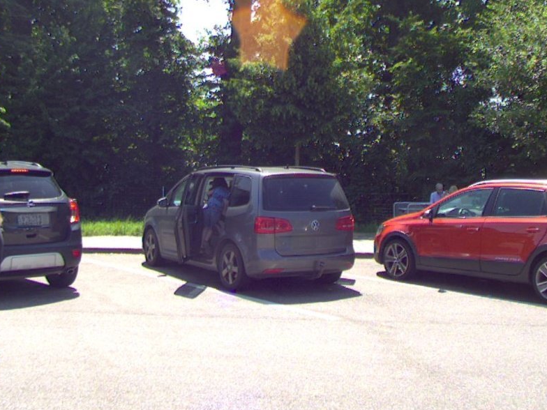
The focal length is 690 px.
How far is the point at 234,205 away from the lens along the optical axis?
935cm

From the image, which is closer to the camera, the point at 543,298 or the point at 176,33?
the point at 543,298

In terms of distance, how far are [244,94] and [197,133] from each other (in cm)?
912

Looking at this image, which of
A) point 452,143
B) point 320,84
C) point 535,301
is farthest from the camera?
point 452,143

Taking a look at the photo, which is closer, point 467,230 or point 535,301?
point 535,301

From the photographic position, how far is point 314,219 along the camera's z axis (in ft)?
29.6

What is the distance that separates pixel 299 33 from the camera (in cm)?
1823

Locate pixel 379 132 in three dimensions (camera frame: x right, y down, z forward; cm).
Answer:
(397, -265, 2655)

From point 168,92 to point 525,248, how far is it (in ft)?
65.0

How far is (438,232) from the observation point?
9981 millimetres

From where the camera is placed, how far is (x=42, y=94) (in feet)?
85.8

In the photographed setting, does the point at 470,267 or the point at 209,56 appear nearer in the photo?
the point at 470,267

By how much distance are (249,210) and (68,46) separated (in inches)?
782

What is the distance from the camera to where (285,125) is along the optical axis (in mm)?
18392

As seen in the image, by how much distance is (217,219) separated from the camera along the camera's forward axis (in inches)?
396

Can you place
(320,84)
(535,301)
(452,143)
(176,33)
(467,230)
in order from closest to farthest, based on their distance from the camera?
(535,301), (467,230), (320,84), (452,143), (176,33)

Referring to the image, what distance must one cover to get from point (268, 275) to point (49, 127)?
20.3 m

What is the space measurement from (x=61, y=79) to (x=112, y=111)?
7.58 feet

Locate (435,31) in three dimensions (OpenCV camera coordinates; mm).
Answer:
(5714, -5948, 24996)

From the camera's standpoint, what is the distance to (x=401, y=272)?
10.5 meters

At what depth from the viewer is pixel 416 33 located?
25.4 meters

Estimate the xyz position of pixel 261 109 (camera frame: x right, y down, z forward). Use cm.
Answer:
(-34, -240, 1798)

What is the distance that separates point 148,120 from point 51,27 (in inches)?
214
